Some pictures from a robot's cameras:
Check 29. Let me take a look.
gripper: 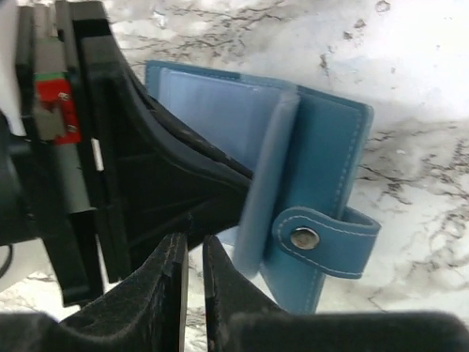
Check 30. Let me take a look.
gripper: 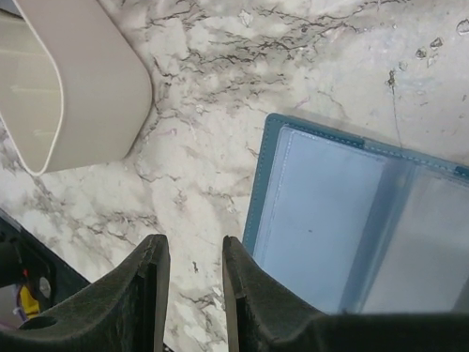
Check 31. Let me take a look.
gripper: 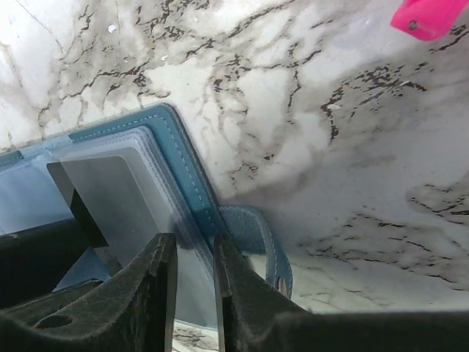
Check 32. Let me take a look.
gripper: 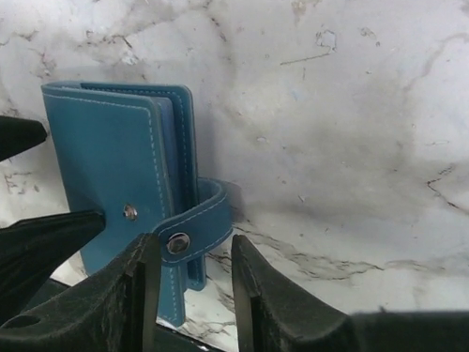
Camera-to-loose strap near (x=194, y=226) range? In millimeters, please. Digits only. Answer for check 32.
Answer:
156
